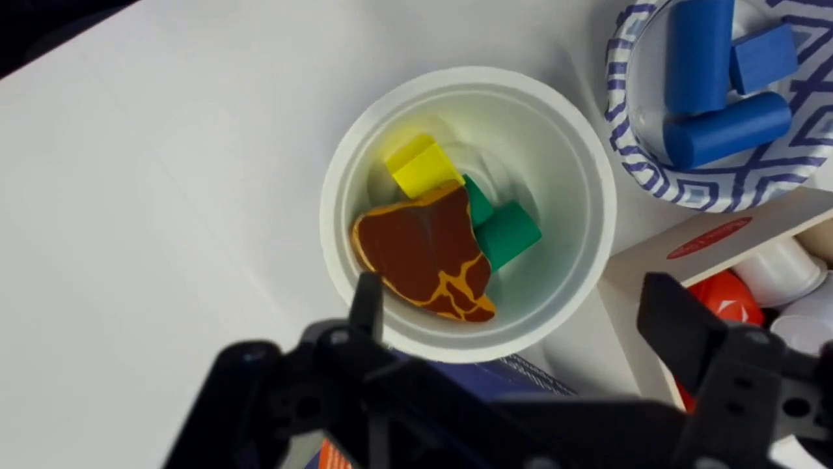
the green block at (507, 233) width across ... 0.034 m.
